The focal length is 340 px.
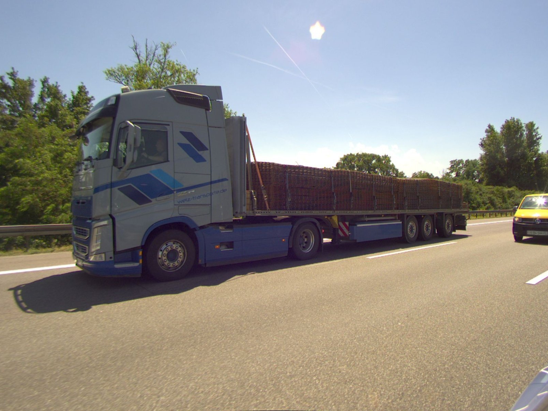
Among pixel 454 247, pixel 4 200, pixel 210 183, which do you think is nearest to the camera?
pixel 210 183

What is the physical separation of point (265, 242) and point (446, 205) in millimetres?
10308

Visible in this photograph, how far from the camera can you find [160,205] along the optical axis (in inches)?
255

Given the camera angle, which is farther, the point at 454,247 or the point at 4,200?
the point at 4,200

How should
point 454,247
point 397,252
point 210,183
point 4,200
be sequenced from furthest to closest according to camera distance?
point 4,200, point 454,247, point 397,252, point 210,183

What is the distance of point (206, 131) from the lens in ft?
23.4

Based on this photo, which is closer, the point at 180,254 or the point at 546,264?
the point at 180,254

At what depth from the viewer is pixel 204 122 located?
7.10 meters

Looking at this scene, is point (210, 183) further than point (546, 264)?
No

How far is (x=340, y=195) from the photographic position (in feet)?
32.6

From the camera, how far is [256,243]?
7.86 m

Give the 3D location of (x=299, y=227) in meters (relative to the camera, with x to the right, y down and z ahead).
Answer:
(0.66, 0.56, 8.78)

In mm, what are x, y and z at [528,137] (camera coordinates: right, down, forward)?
(58374, -14978, 76926)

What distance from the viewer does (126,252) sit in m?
6.44

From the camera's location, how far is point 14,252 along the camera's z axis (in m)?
9.87

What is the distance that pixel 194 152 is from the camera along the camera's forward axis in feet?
22.6

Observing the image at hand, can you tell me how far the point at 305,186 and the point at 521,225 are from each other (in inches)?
385

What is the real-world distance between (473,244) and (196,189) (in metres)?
10.1

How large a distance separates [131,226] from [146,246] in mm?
450

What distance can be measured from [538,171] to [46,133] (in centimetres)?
9276

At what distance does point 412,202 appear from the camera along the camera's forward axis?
12919 millimetres

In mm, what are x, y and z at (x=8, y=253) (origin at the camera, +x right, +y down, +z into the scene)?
(-7495, 1303, 9731)

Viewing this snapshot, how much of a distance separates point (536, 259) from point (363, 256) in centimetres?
441
